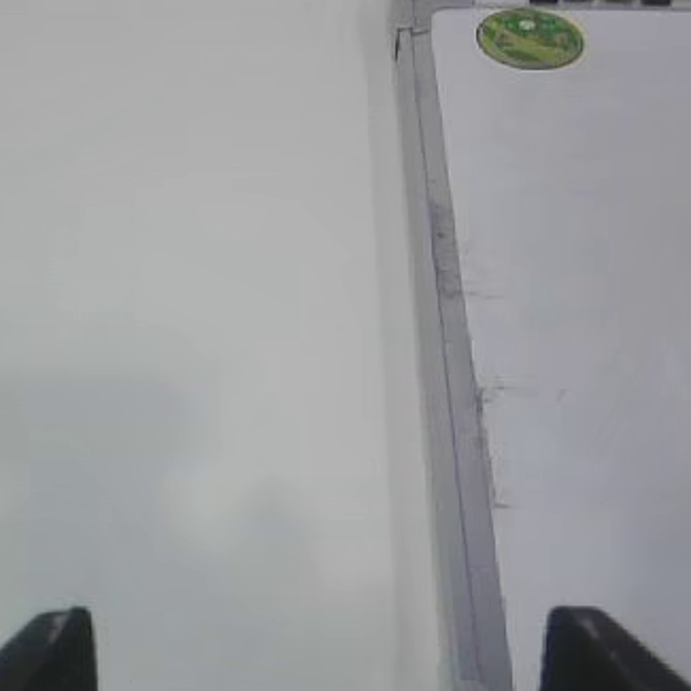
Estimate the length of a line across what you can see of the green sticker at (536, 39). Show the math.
Actual size ≈ 5.3 cm
Opposite edges: (479, 39), (583, 39)
Apparent size = 583 - 479 = 104 px
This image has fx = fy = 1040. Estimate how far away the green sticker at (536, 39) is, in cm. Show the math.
Distance from the camera = focal length · actual size / apparent size = 1040 · 5.3 / 104 = 53.0 cm
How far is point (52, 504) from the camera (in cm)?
36.9
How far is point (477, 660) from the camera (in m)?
0.328
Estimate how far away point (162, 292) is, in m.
0.434
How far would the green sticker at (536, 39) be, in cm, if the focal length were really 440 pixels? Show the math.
Distance from the camera = focal length · actual size / apparent size = 440 · 5.3 / 104 = 22.4 cm
